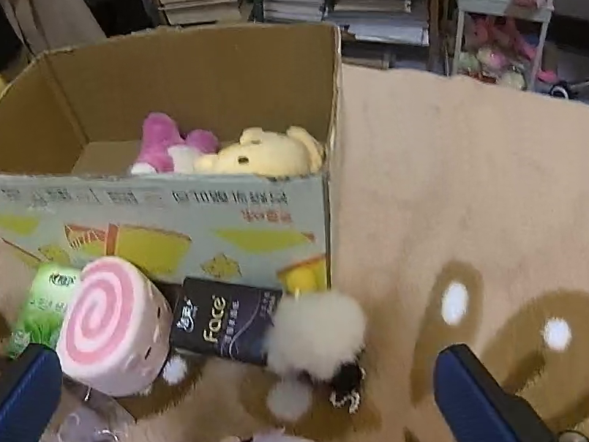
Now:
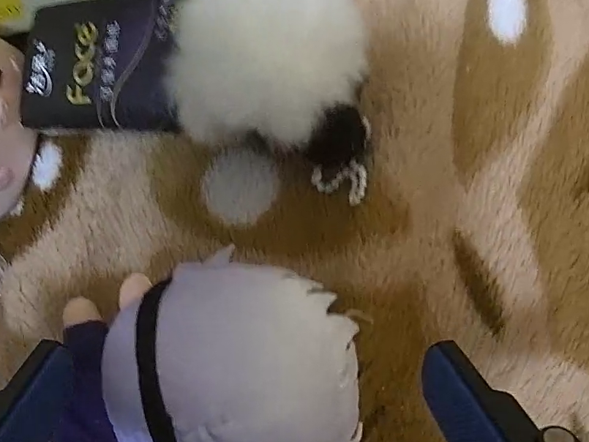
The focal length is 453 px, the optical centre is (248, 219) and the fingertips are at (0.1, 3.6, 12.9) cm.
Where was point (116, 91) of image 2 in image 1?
[234, 339]
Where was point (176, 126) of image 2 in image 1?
[265, 363]
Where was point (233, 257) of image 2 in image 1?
[284, 433]
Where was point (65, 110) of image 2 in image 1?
[199, 342]
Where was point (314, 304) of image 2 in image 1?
out of view
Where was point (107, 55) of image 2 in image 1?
[230, 319]
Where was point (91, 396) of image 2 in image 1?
out of view
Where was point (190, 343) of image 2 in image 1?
out of view
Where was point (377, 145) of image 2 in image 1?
[366, 382]
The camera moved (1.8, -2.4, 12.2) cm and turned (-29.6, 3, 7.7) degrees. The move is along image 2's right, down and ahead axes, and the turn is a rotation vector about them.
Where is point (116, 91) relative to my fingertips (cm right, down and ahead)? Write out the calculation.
Match in image 1: (234, 339)
Lens distortion: too large to triangulate
Estimated depth ≈ 12.8 cm
Right of the camera ≈ -4.0 cm
Down from the camera ≈ -3.8 cm
Offset = (right, down, depth) - fingertips = (-4.0, -3.8, 12.8) - (0.1, 3.6, 12.9) = (-4.1, -7.4, -0.1) cm
Between the fingers? no
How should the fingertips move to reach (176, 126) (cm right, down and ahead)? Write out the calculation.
Match in image 1: (265, 363)
Lens distortion: small
With the camera's turn undone = (265, 363) rotated by (29.6, -3, -7.7) degrees = (244, 122)
Parallax in x = 244 - 176 = 68 px
Pixels from centre = 244 - 248 = -4 px
Depth = (focal length * move right - pixels from centre * move ahead) / parallax = (453 * 1.8 - (-4) * 12.2) / 68 = (815.4 - (-48.8)) / 68 = 864.2 / 68 = 12.7 cm
Right of the camera = (x - centre x) * depth / focal length = (176 - 248) * 12.7 / 453 = -2.0 cm
Down from the camera = (y - centre y) * depth / focal length = (126 - 219) * 12.7 / 453 = -2.6 cm
Offset = (right, down, depth) - fingertips = (-2.0, -2.6, 12.7) - (0.1, 3.6, 12.9) = (-2.1, -6.2, -0.2) cm
Between the fingers? no
